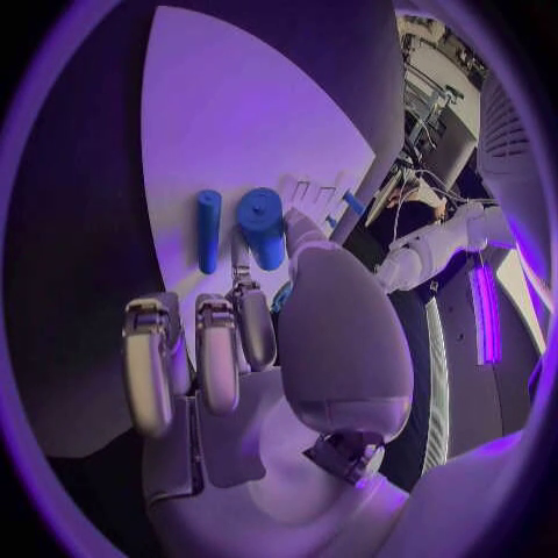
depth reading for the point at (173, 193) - 7 centimetres.
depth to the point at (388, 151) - 32 centimetres.
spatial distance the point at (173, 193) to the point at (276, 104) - 8 centimetres.
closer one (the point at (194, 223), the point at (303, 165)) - The point at (194, 223).
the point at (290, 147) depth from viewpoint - 11 centimetres.
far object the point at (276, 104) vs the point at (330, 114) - The point at (330, 114).
